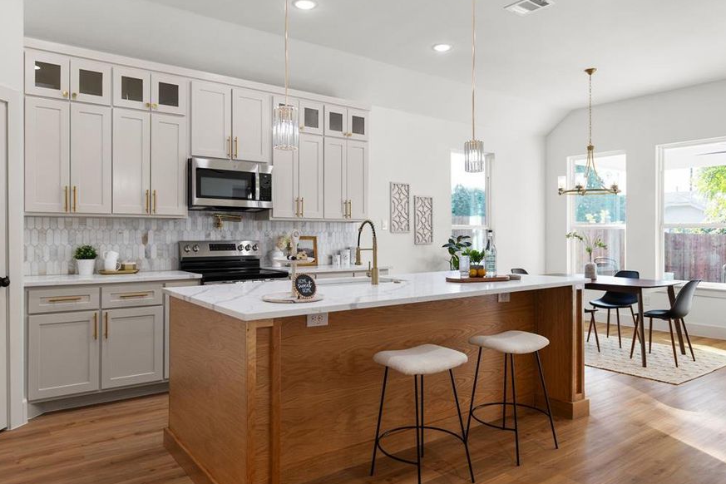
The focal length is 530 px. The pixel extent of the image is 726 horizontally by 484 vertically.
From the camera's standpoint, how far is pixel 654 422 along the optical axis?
3.51 m

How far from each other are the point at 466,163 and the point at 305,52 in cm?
227

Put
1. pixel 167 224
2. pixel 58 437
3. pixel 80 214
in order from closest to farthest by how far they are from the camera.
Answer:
pixel 58 437
pixel 80 214
pixel 167 224

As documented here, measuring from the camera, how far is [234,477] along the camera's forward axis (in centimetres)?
232

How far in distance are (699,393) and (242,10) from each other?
4772mm

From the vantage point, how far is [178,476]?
8.96ft

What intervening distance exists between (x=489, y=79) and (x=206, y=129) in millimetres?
3418

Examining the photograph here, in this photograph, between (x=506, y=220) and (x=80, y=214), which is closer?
(x=80, y=214)

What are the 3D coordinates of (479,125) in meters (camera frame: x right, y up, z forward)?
(1.63, 1.63, 7.34)

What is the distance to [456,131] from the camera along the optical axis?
278 inches

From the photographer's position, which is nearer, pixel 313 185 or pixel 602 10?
pixel 602 10

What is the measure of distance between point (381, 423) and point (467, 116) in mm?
5044

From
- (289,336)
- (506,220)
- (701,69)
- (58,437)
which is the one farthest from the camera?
(506,220)

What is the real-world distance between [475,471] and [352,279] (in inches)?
57.3

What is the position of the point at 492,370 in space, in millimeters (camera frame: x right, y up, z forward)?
(874, -866, 3537)

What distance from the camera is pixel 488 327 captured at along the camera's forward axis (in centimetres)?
350

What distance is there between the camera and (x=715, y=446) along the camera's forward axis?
10.1 ft

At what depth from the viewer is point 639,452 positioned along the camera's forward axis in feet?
9.87

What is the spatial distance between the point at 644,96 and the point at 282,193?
17.0 feet

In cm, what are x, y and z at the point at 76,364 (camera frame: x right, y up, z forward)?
(-204, -87, 376)

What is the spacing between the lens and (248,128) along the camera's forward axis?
15.8 feet

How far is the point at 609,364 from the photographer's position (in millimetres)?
5055

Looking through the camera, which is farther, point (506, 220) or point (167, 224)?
point (506, 220)
